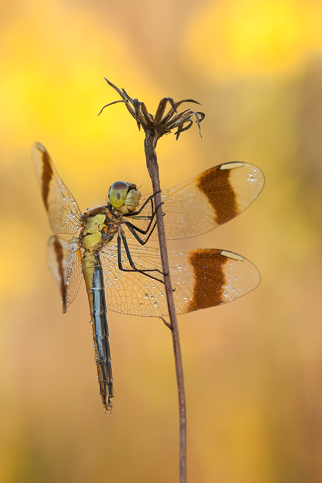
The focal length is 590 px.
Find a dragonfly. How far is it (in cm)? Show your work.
Location: (142, 262)
Edges: (51, 269), (262, 188)
Apparent size = √((262 - 51)² + (269 - 188)²) = 226 px
Actual size ≈ 3.2 cm
Distance = focal length · actual size / apparent size = 590 · 3.2 / 226 = 8.4 cm
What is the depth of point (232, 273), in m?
0.08
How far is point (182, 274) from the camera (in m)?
0.09
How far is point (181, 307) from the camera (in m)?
0.08
